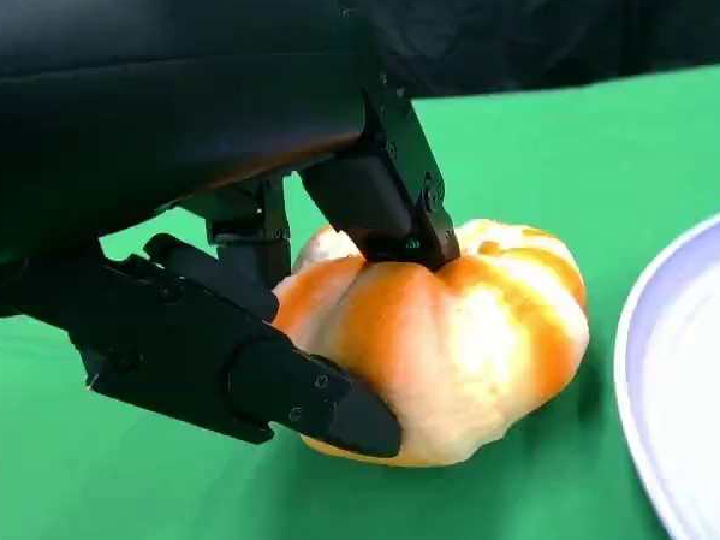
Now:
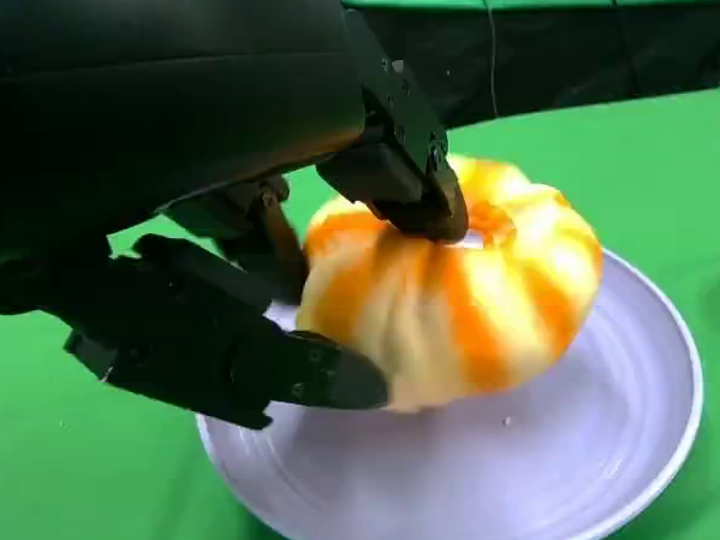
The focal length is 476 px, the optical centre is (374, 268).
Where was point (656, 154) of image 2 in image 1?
out of view
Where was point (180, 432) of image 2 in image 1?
[563, 485]
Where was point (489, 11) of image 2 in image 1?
out of view
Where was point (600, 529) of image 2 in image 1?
out of view
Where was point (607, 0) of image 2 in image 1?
out of view
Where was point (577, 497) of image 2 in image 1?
out of view
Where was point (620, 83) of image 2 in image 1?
out of view
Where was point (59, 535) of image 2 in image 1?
out of view
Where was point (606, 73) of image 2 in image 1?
out of view
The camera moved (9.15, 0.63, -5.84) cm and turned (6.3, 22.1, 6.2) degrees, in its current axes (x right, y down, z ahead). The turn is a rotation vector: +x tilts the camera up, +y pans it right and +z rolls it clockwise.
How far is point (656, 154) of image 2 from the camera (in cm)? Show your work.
In image 1: out of view, so can't triangulate
Estimated depth ~ 36.9 cm
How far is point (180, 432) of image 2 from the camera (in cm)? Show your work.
In image 1: (563, 485)
Lens distortion: small
With the camera's turn undone = (563, 485) rotated by (-6.3, -22.1, -6.2) degrees = (399, 519)
Disparity in x = 399 - 180 = 219 px
Pixels from centre = 399 - 374 = 25 px
Depth = (focal length * move right - pixels from centre * move ahead) / disparity = (476 * 9.15 - 25 * (-5.84)) / 219 = (4355.4 - (-146)) / 219 = 4501.4 / 219 = 20.6 cm
